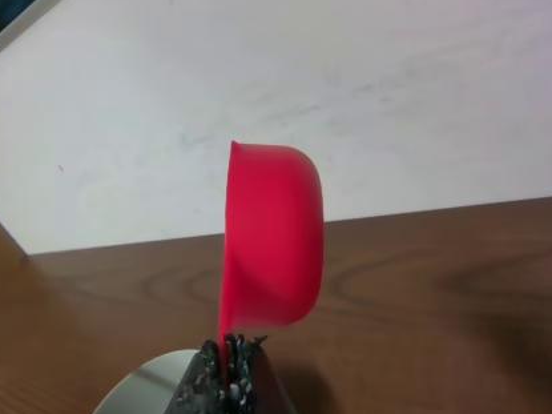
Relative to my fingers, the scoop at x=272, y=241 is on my right.
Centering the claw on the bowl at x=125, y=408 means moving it 7.1 cm left and 17.7 cm down.
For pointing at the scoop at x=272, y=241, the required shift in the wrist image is up.
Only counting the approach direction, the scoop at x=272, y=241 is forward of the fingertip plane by 1.5 cm.
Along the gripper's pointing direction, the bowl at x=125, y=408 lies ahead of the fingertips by 16.1 cm.
